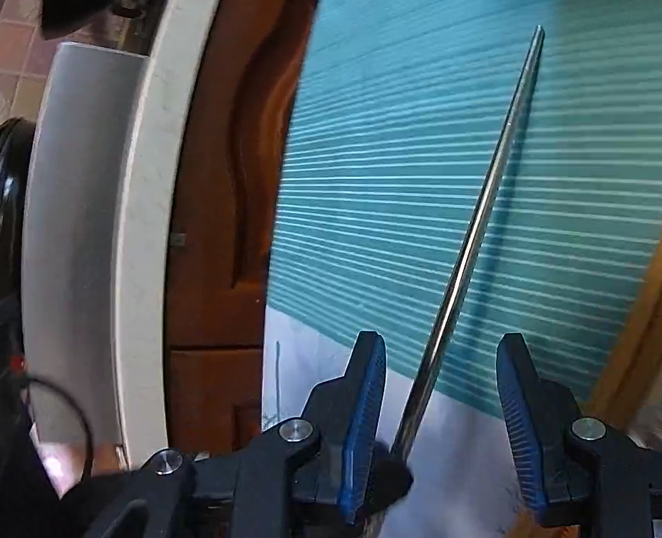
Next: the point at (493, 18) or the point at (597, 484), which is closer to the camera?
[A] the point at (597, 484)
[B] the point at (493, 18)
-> A
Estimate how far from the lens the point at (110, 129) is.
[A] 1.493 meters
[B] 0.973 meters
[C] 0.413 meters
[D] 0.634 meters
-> C
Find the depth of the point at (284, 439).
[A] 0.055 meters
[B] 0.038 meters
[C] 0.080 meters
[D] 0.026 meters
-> C
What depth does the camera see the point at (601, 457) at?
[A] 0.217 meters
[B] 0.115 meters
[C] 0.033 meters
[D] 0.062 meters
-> D
